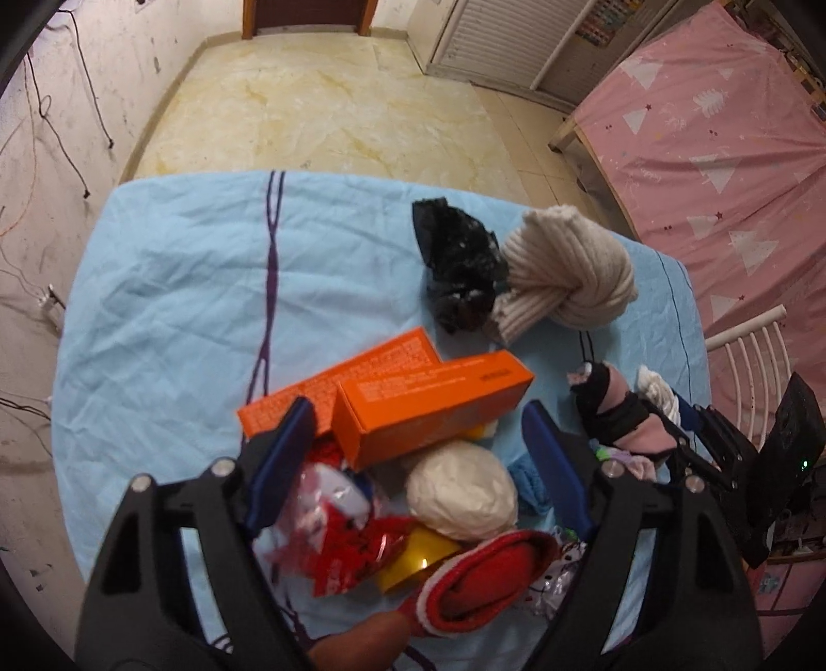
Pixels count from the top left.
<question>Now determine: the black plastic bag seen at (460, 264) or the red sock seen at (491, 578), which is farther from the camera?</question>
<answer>the black plastic bag</answer>
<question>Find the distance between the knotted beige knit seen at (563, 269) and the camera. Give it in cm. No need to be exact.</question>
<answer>14 centimeters</answer>
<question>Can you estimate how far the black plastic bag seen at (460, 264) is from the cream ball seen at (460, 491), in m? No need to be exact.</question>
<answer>0.10 meters</answer>
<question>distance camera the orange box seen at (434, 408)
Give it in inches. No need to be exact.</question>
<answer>4 inches</answer>
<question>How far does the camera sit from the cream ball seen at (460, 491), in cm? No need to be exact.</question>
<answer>10 centimeters</answer>
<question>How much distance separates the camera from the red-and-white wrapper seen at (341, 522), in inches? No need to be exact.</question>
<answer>3 inches</answer>
